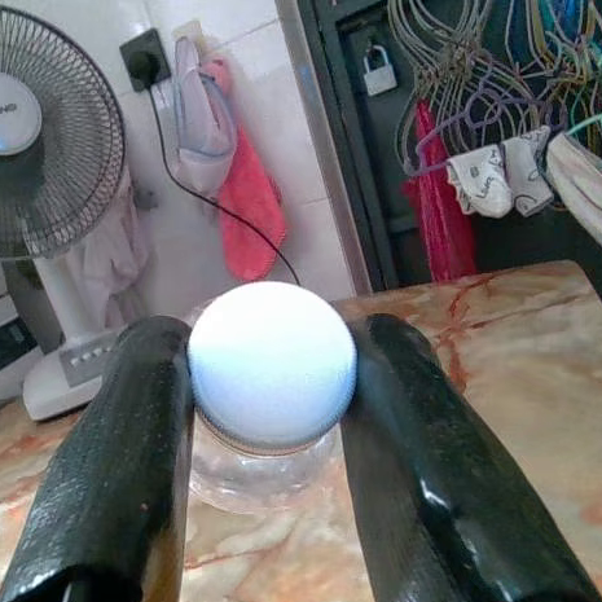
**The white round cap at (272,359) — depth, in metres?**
0.087 m

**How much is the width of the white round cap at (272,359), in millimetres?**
28 mm

